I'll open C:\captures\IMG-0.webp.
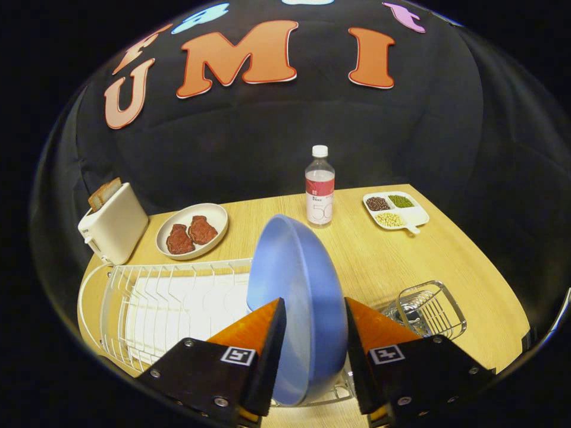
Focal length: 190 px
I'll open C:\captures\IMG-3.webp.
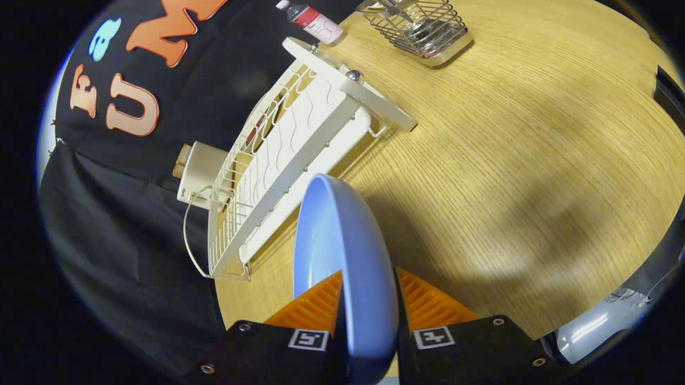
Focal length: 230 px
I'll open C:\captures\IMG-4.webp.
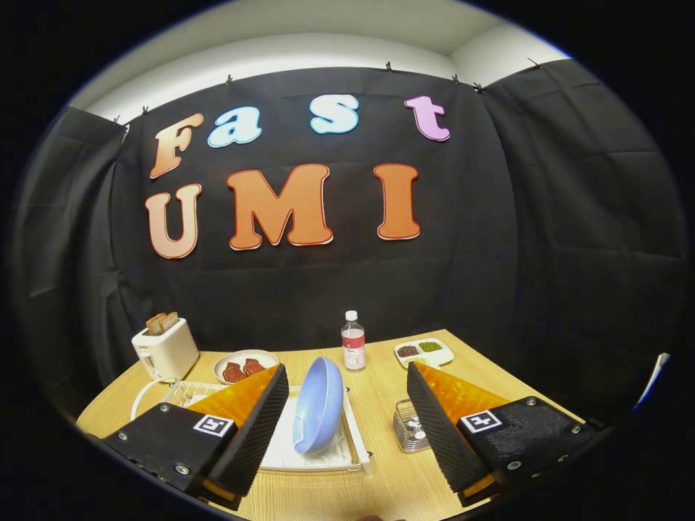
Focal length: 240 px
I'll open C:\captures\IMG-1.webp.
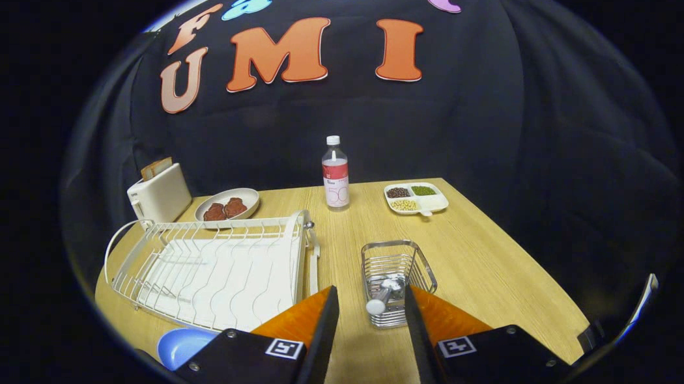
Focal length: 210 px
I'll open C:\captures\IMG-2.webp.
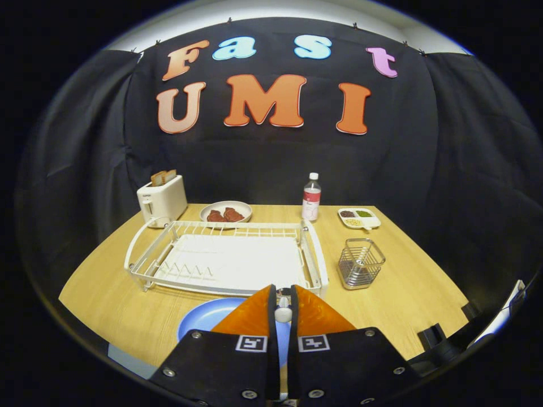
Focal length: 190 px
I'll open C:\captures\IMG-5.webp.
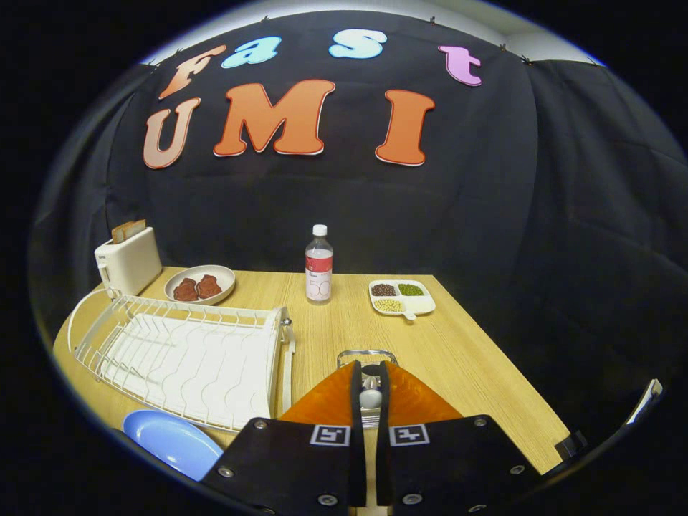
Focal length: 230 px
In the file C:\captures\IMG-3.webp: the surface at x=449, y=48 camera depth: 15.6 cm
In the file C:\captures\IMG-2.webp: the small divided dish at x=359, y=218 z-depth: 63.8 cm
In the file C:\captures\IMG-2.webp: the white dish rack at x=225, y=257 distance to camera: 44.4 cm
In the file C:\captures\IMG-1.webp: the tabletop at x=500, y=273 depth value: 25.2 cm
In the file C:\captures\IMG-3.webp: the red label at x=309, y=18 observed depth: 33.0 cm
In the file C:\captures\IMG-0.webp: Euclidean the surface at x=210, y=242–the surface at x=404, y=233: 41.5 cm
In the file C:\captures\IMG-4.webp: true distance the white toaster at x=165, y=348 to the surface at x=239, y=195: 58.4 cm
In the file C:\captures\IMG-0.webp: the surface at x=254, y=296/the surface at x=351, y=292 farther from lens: the surface at x=351, y=292
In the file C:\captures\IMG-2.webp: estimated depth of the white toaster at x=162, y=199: 52.5 cm
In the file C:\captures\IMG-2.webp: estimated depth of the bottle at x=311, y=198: 60.1 cm
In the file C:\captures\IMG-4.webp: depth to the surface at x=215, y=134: 66.2 cm
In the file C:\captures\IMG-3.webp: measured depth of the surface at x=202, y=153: 56.3 cm
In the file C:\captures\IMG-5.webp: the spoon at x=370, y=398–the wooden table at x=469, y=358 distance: 34.9 cm
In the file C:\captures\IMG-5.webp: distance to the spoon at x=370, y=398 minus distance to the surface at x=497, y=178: -52.0 cm
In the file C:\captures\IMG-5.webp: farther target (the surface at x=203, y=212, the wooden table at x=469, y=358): the surface at x=203, y=212
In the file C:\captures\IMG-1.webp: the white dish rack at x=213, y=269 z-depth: 31.7 cm
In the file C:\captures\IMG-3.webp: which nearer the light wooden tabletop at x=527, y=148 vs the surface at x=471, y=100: the light wooden tabletop at x=527, y=148
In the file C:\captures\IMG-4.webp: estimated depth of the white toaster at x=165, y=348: 42.0 cm
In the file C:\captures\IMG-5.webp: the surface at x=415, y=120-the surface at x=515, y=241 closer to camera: the surface at x=415, y=120
